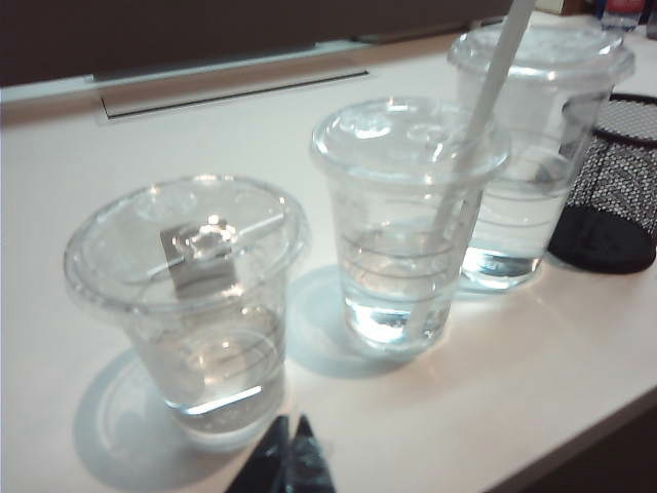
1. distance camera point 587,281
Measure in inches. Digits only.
12.8
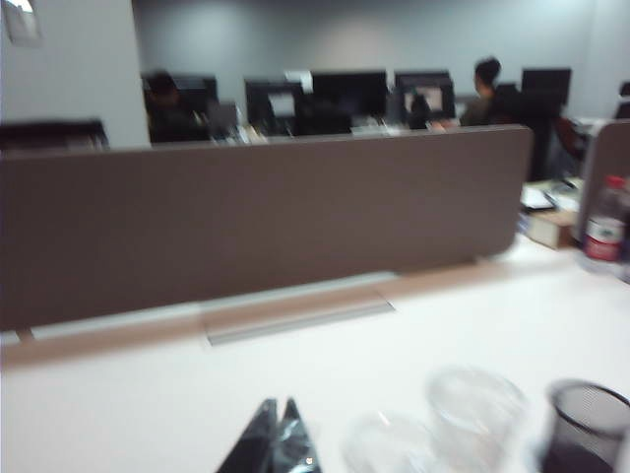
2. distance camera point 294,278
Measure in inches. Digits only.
38.2
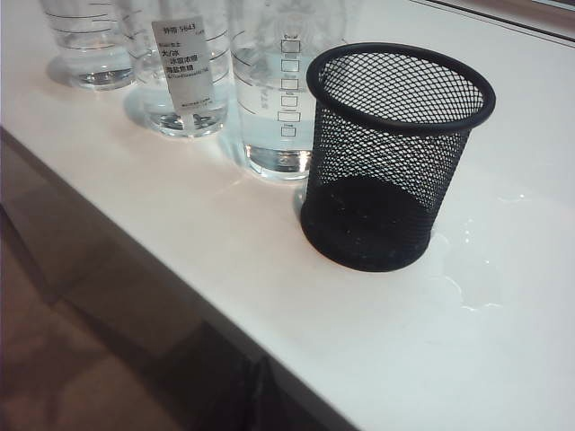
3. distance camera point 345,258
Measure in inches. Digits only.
9.4
